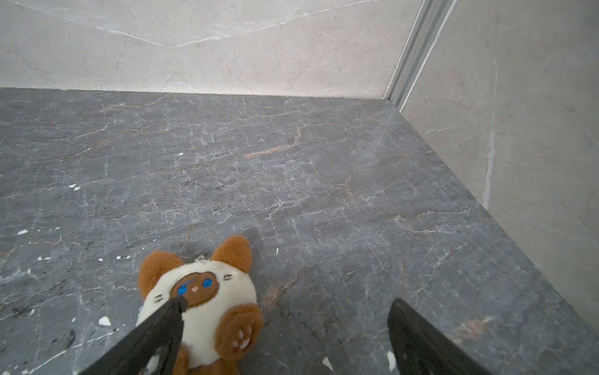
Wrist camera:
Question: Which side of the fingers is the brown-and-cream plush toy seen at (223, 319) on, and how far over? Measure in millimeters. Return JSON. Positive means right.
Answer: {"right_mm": -42}

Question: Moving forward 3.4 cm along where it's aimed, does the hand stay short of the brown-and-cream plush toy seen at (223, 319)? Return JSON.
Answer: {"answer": false}

